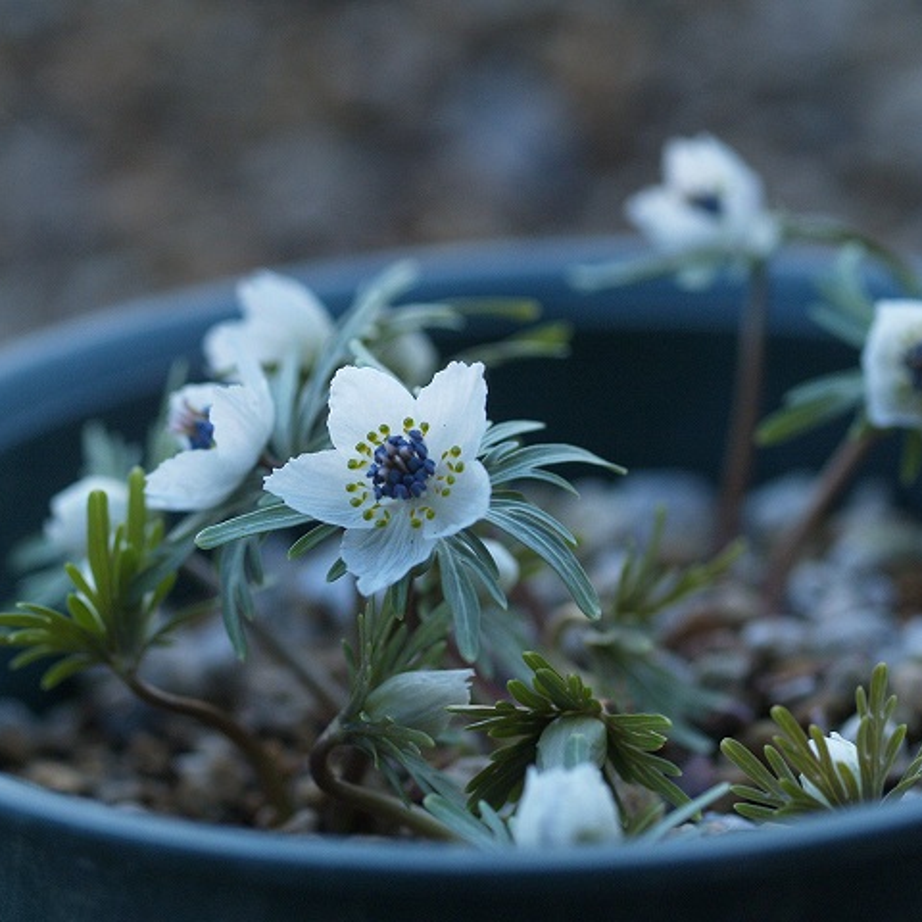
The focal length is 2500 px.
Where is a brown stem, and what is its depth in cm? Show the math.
Location: (744, 406)
Edges: (721, 548), (759, 260)
Size in pixels = sqrt((759 - 721)^2 + (548 - 260)^2) = 290 px
True size ≈ 3.1 cm
Depth = focal length * true size / size in pixels = 2500 * 3.1 / 290 = 26.7 cm
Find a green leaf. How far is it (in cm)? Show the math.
Location: (544, 458)
Edges: (488, 467), (623, 467)
Size in pixels = 623 - 488 = 135 px
True size ≈ 1.1 cm
Depth = focal length * true size / size in pixels = 2500 * 1.1 / 135 = 20.4 cm
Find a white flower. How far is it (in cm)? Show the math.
Location: (394, 469)
Edges: (342, 559), (467, 365)
Size in pixels = sqrt((467 - 342)^2 + (559 - 365)^2) = 231 px
True size ≈ 1.8 cm
Depth = focal length * true size / size in pixels = 2500 * 1.8 / 231 = 19.5 cm
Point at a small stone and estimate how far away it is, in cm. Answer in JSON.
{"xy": [855, 634], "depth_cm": 25.8}
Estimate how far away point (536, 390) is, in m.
0.30
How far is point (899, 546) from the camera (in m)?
0.28
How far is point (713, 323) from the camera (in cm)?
29.3
